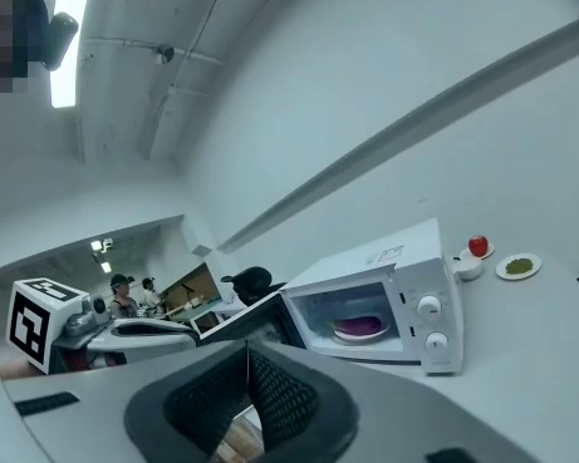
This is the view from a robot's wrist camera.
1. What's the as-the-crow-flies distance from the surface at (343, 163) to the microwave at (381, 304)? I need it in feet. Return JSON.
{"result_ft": 3.7}
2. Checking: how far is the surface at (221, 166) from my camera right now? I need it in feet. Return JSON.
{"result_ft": 6.7}
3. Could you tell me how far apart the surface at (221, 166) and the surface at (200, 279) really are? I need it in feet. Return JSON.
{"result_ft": 7.5}
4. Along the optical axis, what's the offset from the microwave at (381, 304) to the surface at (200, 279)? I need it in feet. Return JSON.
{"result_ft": 8.8}
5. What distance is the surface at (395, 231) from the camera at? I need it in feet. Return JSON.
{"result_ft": 4.4}
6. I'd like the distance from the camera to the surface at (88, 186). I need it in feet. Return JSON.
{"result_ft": 5.1}
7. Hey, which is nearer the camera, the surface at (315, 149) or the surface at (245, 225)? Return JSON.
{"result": "surface at (315, 149)"}
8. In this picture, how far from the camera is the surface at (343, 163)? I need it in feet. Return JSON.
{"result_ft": 4.7}
